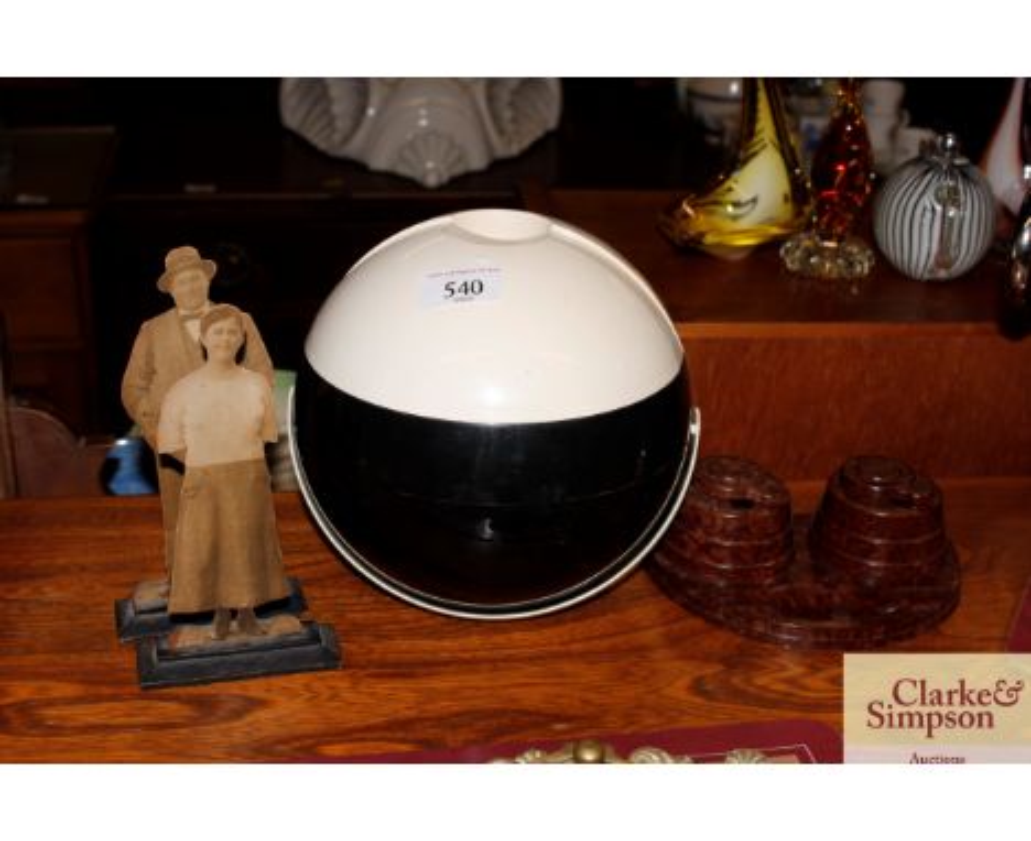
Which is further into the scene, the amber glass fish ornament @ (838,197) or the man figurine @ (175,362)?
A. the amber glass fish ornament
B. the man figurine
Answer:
A
